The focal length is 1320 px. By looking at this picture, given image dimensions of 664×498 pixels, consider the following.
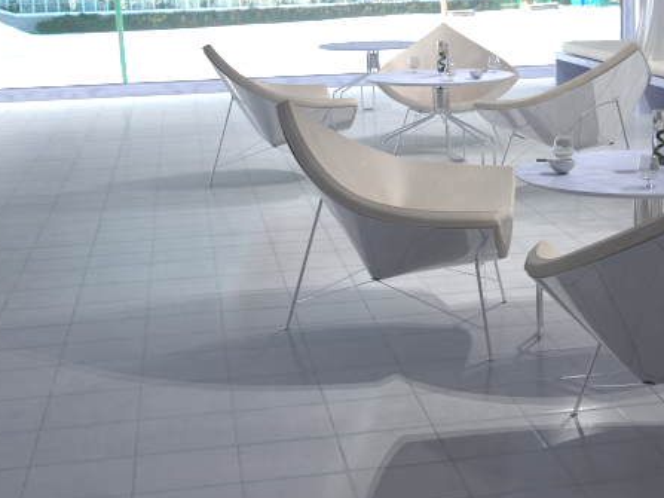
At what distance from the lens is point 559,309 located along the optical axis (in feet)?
14.6

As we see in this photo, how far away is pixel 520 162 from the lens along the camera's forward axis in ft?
24.6

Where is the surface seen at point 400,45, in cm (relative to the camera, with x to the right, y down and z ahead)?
(50, -150, 968)

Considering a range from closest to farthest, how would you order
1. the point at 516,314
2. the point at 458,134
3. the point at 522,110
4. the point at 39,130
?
the point at 516,314
the point at 522,110
the point at 458,134
the point at 39,130

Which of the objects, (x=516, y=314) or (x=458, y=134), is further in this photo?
(x=458, y=134)

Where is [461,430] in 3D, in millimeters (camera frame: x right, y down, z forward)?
(334, 465, 3405)

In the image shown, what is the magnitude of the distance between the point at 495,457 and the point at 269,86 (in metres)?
4.65

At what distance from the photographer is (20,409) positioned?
377cm

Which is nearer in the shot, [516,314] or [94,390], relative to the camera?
[94,390]

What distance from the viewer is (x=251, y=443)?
11.2 ft

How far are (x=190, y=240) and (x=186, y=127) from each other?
13.0ft

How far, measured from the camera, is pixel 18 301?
4.96 meters

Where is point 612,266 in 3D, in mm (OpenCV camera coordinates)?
(608, 40, 2820)

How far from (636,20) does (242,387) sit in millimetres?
9346

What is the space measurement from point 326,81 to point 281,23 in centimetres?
172

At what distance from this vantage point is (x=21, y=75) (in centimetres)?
1341

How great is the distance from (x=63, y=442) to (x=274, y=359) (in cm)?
80

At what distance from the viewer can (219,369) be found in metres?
4.03

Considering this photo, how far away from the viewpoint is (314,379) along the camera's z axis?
3.88 metres

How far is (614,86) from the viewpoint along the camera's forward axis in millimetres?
6315

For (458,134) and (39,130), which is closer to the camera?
(458,134)

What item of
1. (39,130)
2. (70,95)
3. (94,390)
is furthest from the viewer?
(70,95)

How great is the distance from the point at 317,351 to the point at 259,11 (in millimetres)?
9805
